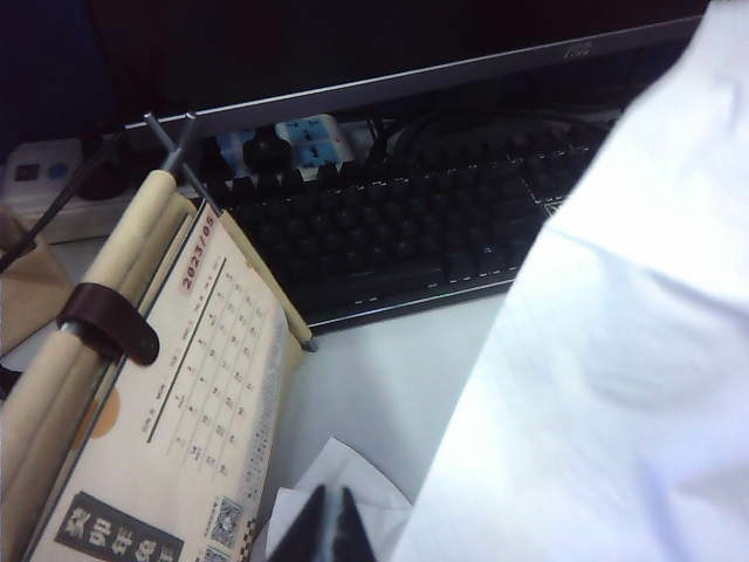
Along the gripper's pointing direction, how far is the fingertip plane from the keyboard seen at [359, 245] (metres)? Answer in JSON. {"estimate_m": 0.282}
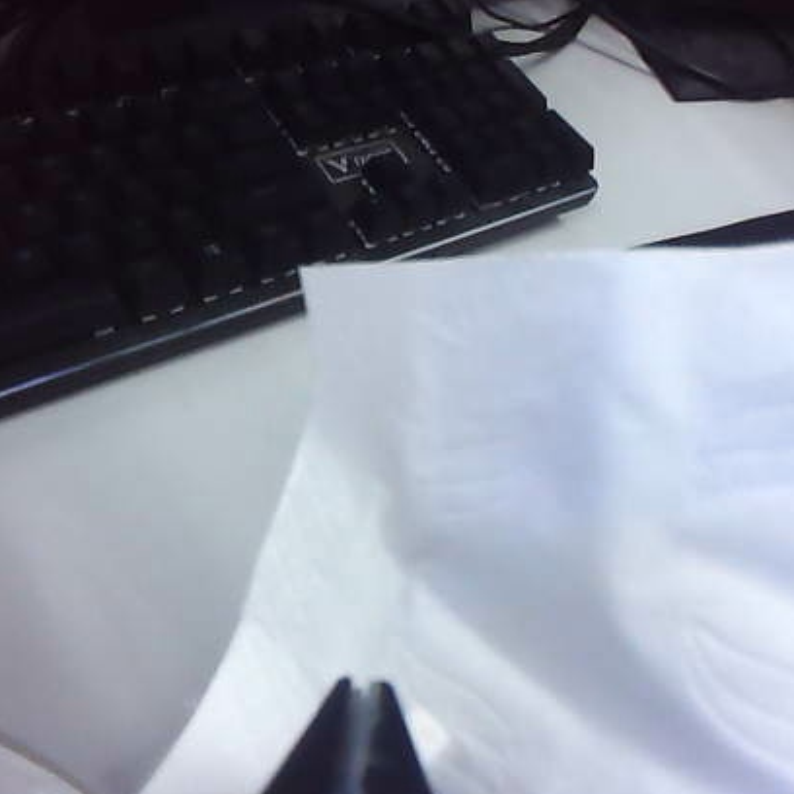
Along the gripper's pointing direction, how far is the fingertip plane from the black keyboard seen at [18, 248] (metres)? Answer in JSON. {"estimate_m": 0.216}
